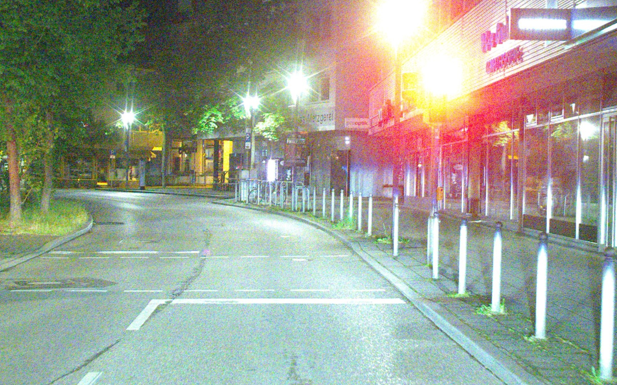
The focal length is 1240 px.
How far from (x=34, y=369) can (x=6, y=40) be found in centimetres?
1944

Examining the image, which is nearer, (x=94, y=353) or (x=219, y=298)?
(x=94, y=353)

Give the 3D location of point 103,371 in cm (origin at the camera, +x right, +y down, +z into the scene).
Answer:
(-157, 136, 951)

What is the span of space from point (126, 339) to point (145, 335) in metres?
0.23

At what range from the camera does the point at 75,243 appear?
991 inches

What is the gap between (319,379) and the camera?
9.23 metres

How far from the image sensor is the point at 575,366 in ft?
30.5

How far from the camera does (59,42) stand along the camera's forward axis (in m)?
28.7

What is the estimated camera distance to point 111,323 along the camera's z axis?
12.4m

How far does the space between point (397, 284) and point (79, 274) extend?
4888 mm

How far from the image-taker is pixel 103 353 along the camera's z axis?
34.2 ft

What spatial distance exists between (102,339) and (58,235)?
15513 millimetres

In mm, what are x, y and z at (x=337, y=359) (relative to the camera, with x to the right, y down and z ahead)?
(232, 1351, 10124)

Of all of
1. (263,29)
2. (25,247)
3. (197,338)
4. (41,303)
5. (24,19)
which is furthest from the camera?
(263,29)

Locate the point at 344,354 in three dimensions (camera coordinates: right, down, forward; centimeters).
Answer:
(30, 135, 1041)

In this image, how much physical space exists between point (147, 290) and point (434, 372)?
714cm

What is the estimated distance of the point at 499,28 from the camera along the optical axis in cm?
2552

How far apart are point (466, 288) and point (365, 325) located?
3.45 m

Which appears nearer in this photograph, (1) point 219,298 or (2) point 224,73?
(1) point 219,298

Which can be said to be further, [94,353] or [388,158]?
[388,158]

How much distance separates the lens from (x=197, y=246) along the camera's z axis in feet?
80.9

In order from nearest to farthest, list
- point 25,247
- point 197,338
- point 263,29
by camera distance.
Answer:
1. point 197,338
2. point 25,247
3. point 263,29

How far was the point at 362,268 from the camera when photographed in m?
19.2
